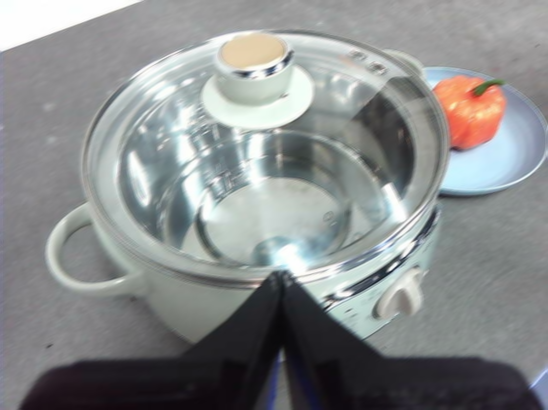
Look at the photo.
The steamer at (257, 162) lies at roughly 340 millimeters from the camera.
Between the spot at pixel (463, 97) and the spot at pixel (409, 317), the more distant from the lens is the spot at pixel (463, 97).
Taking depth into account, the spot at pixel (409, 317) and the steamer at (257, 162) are 182 millimeters apart.
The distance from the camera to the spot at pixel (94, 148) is 266 millimeters.
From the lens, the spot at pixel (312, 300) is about 107 millimeters away.
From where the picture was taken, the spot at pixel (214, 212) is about 331 millimeters away.
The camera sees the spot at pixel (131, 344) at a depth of 321 millimeters.
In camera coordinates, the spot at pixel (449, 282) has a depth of 338 millimeters.
